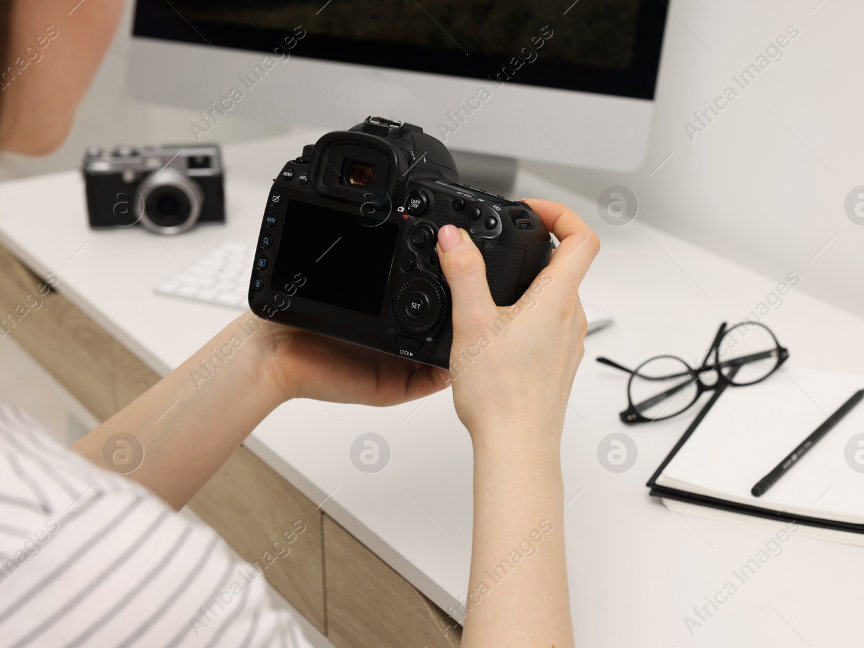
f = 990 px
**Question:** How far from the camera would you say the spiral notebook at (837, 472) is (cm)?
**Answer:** Roughly 58.5 centimetres from the viewpoint.

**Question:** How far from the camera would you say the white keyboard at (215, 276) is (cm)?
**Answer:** Roughly 79.1 centimetres from the viewpoint.

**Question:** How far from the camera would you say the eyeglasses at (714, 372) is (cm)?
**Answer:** Roughly 69.0 centimetres from the viewpoint.

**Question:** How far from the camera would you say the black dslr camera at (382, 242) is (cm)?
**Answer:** Roughly 56.0 centimetres from the viewpoint.

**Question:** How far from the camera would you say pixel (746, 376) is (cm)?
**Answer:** Roughly 68.1 centimetres from the viewpoint.

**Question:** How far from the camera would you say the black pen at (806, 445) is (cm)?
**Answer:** Roughly 60.1 centimetres from the viewpoint.

